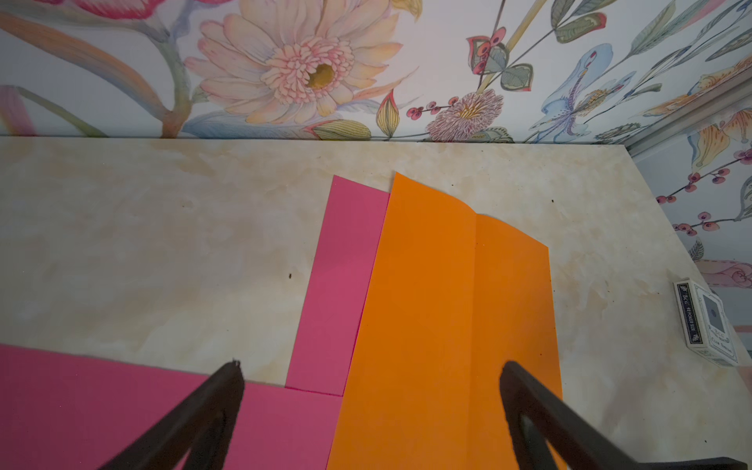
**Determine the left-right offset of the orange sheet @ (458, 312) from the fingertips.**
Right 0.078 meters

**Determine the left-right offset of the pink sheet @ (356, 206) from the fingertips.**
Left 0.015 meters

**How far ahead along the tool axis is the pink sheet @ (356, 206) from the TCP?**
0.163 meters

**After going 0.06 meters forward, am I still short of the orange sheet @ (458, 312)?**
Yes

